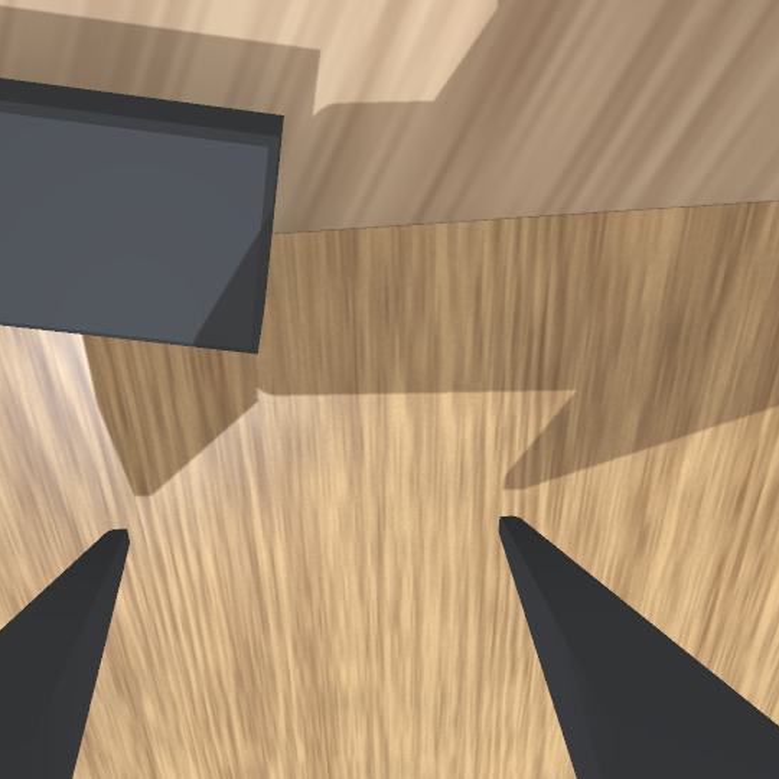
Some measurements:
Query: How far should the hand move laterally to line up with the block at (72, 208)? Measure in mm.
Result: Approximately 35 millimetres to the left.
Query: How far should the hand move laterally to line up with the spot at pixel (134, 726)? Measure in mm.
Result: Approximately 49 millimetres to the left.
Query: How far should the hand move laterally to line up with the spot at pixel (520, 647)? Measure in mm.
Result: Approximately 53 millimetres to the right.
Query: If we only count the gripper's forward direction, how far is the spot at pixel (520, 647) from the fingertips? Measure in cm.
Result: Still 1.0 centimetres.
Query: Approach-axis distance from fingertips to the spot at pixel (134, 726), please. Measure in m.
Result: 0.013 metres ahead.
